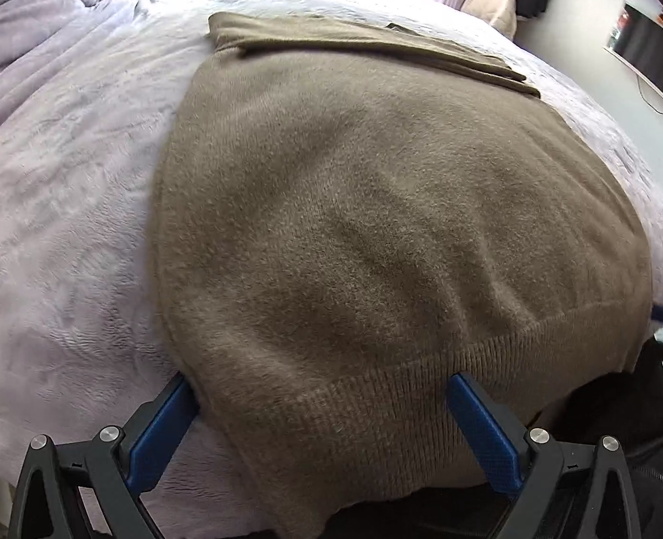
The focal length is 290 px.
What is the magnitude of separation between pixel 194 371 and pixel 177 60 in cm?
28.5

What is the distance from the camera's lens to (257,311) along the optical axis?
9.9cm

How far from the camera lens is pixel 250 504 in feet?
0.274

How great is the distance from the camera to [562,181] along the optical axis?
0.554ft

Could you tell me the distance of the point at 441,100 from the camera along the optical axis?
0.194 m

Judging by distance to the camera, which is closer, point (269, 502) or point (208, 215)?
point (269, 502)

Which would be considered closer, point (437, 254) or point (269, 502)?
point (269, 502)

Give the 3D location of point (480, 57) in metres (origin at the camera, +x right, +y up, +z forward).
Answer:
(0.236, 0.336, 0.328)

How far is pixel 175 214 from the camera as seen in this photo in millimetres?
111

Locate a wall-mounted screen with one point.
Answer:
[658, 58]

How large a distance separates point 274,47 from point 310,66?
2.59 inches

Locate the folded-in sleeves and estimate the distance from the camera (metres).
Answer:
(359, 44), 0.234 metres

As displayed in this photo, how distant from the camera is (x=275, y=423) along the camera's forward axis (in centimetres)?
8.8

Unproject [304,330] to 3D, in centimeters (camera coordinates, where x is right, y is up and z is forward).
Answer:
(-0.9, -2.1, 9.9)

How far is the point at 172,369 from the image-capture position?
95mm

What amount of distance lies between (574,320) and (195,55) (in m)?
0.368

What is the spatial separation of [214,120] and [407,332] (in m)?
0.145

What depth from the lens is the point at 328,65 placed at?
19.8 centimetres

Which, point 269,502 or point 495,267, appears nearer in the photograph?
point 269,502

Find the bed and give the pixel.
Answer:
[44, 191]
